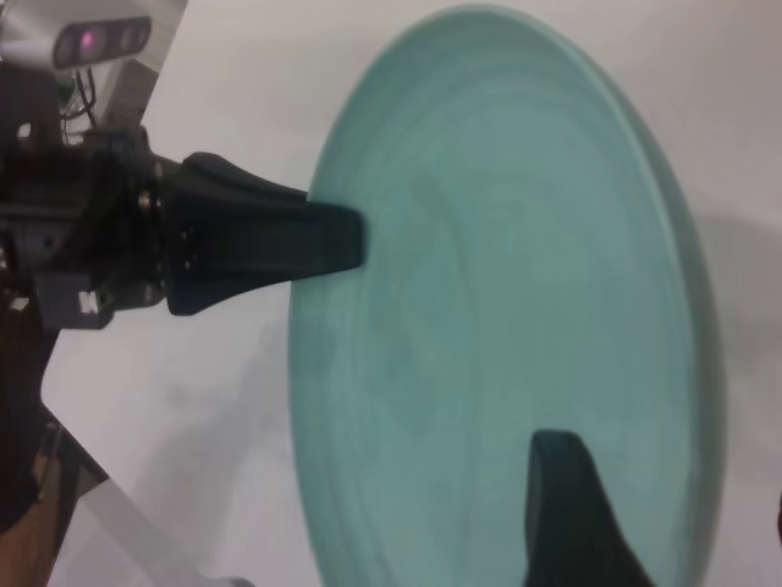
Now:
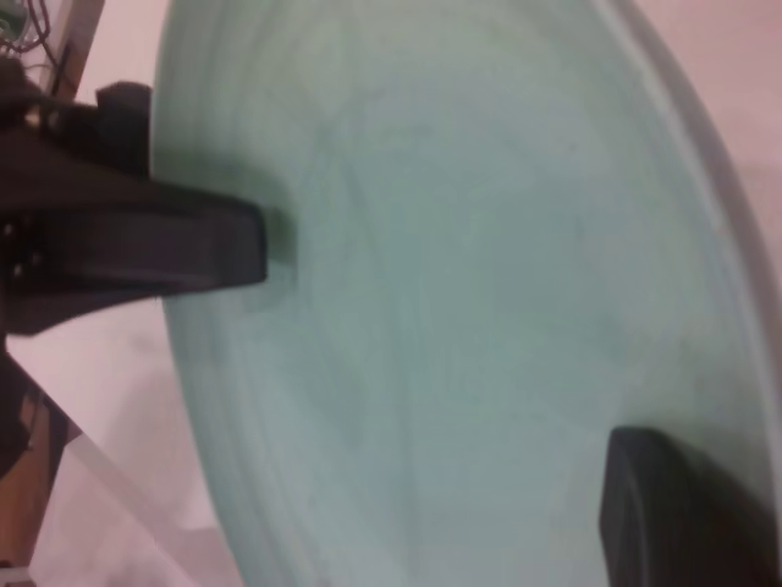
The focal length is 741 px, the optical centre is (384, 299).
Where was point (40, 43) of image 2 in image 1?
[86, 112]
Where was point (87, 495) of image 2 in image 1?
[97, 549]
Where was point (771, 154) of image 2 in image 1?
[754, 249]
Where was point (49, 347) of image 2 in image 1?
[83, 398]
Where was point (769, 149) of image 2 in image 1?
[752, 245]
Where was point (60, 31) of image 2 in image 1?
[105, 102]
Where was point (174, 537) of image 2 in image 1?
out of view
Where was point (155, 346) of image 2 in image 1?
[188, 400]
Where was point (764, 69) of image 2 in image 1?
[749, 175]
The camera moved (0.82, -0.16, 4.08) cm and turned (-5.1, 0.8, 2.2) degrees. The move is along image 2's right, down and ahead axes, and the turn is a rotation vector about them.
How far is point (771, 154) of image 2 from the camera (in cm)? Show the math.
Same point in image 1: (754, 249)
Lens distortion: small
With the camera's turn undone = (754, 249) rotated by (5.1, -0.8, -2.2) degrees = (742, 169)
Disparity in x = 742 − 771 = -29 px
Pixels from centre = 742 − 384 = 358 px
Depth = (focal length × move right − pixels from centre × move ahead) / disparity = (741 × 0.82 − 358 × 4.08) / (-29) = (607.62 − 1460.64) / (-29) = -853.02 / (-29) = 29.4 cm
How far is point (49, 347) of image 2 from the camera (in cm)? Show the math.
Same point in image 1: (83, 398)
Lens distortion: small
With the camera's turn undone = (83, 398) rotated by (5.1, -0.8, -2.2) degrees = (76, 343)
Disparity in x = 76 − 49 = 27 px
Pixels from centre = 76 − 384 = -308 px
Depth = (focal length × move right − pixels from centre × move ahead) / disparity = (741 × 0.82 − (-308) × 4.08) / 27 = (607.62 − (-1256.64)) / 27 = 1864.26 / 27 = 69.0 cm
